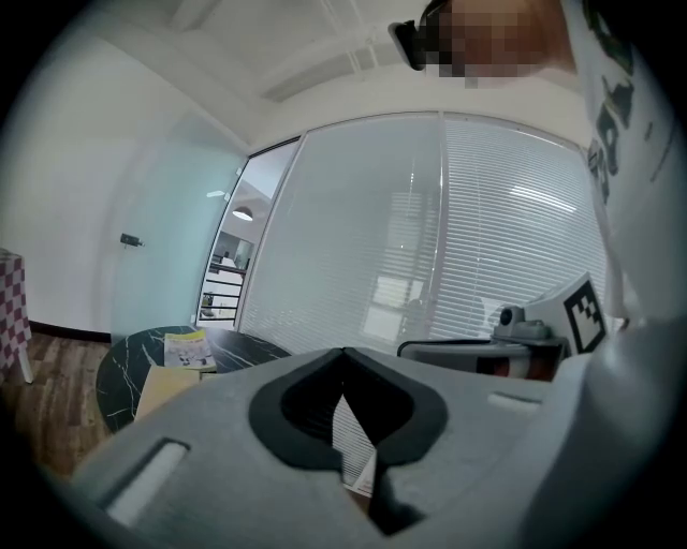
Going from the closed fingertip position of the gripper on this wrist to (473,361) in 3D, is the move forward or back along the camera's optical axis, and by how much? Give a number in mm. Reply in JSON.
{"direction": "back", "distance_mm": 32}

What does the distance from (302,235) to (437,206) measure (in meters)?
0.741

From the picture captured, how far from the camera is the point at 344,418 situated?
53.6cm

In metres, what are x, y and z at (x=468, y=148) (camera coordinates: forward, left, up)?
(0.640, -0.696, 0.701)

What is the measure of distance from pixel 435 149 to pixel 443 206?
0.398 m

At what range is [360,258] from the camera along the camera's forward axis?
76.7cm

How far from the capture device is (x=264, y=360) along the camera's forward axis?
63.7 cm

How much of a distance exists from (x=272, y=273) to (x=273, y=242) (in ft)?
0.704

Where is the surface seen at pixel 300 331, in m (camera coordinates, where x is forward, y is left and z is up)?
(0.813, 0.235, -0.313)

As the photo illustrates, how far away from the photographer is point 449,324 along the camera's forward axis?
56.6 cm

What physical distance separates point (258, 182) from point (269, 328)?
6.474 ft

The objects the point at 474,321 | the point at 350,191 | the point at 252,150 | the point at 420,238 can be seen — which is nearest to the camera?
the point at 474,321

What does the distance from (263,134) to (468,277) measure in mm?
2445

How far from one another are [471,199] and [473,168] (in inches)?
8.19

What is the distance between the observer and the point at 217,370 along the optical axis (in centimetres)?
44.3

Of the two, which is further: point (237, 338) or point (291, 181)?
point (291, 181)

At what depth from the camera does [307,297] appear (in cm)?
83.6

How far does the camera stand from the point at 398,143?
2.658 ft

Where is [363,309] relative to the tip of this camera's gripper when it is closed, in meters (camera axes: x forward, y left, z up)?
(0.605, -0.077, -0.111)

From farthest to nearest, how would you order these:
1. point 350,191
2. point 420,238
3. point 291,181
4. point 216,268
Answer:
point 216,268 > point 291,181 > point 350,191 > point 420,238

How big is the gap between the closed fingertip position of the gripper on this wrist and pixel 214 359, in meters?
0.676

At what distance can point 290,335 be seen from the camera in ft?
2.731

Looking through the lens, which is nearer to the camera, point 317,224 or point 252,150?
point 317,224

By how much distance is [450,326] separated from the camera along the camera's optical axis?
0.562 meters

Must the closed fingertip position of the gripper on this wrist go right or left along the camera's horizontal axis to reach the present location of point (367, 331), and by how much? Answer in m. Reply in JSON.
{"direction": "right", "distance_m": 0.094}

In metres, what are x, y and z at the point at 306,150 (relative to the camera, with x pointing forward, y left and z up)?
(1.116, 0.308, 0.997)

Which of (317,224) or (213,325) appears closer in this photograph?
(317,224)
